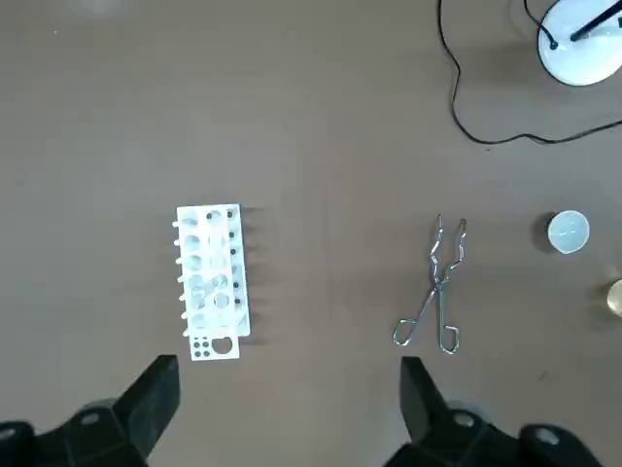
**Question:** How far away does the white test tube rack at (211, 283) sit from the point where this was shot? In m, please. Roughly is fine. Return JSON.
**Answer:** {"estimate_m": 0.53}

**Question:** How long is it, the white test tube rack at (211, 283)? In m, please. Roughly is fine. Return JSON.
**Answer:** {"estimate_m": 0.22}

